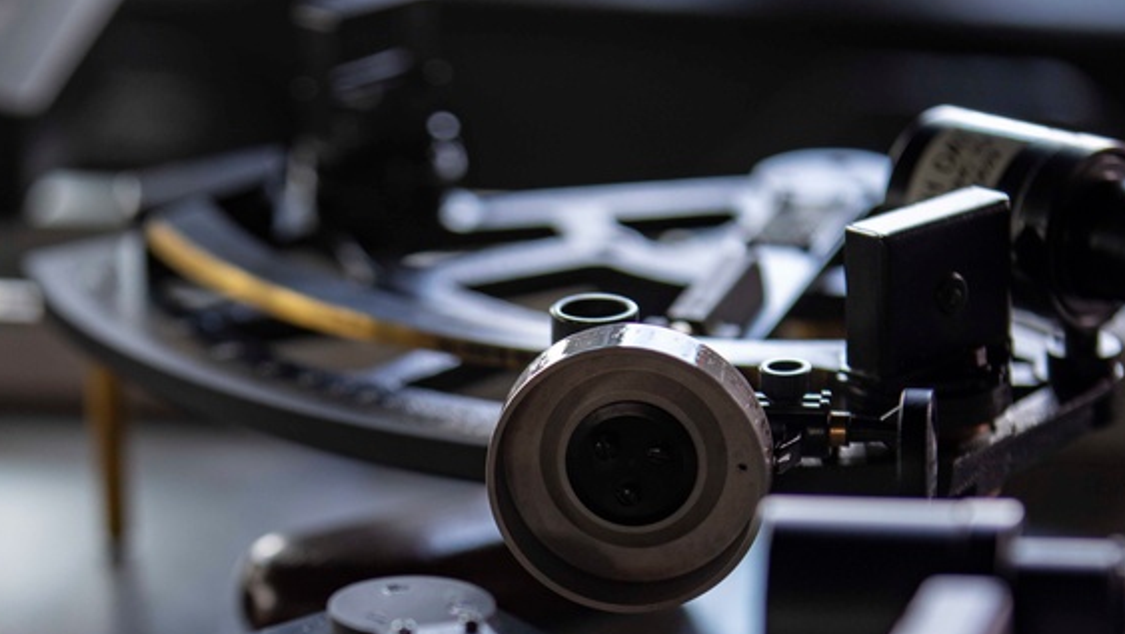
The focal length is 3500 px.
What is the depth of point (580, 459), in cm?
63.5
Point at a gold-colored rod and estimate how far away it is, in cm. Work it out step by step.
Position in the image: (108, 449)
Edge pixels: (96, 365), (118, 561)
Apparent size = √((118 − 96)² + (561 − 365)²) = 197 px
True size ≈ 4.9 cm
Distance from the camera = focal length × true size / apparent size = 3500 × 4.9 / 197 = 87.1 cm
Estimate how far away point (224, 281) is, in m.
0.81
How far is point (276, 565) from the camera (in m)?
0.79
